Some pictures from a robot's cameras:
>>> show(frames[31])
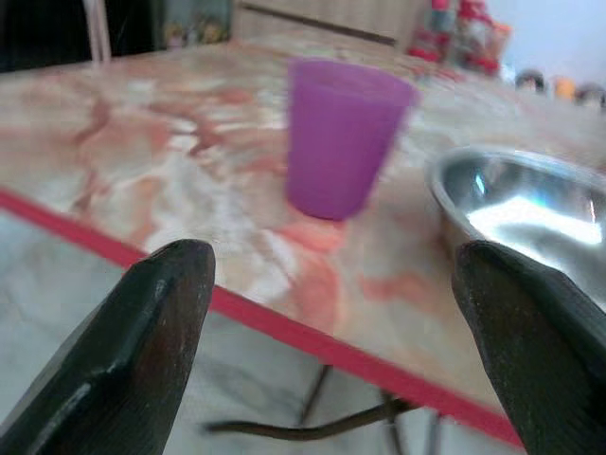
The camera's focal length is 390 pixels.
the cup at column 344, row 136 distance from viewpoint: 20.6 cm.
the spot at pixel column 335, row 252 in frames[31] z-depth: 21.9 cm.
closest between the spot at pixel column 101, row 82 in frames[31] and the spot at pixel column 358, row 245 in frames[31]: The spot at pixel column 358, row 245 in frames[31].
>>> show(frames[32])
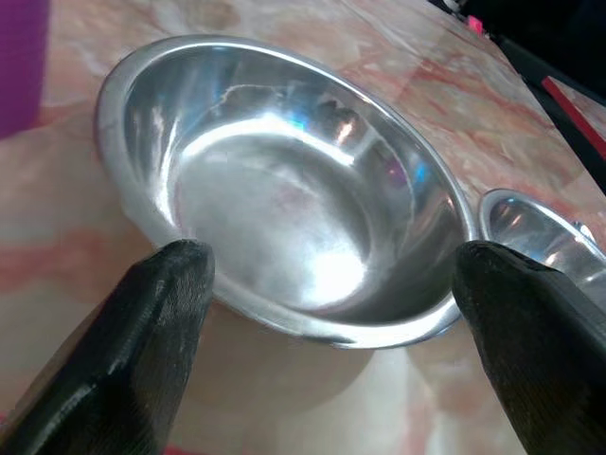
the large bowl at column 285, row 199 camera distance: 20.1 cm.
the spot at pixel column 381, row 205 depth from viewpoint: 22.0 cm.
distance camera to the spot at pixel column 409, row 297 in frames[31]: 20.0 cm.
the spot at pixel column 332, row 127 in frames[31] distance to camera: 20.3 cm.
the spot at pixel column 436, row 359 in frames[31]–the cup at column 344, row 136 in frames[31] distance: 11.9 cm.
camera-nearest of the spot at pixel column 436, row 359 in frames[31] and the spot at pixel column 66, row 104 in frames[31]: The spot at pixel column 436, row 359 in frames[31].
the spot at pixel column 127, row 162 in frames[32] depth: 12.0 cm.
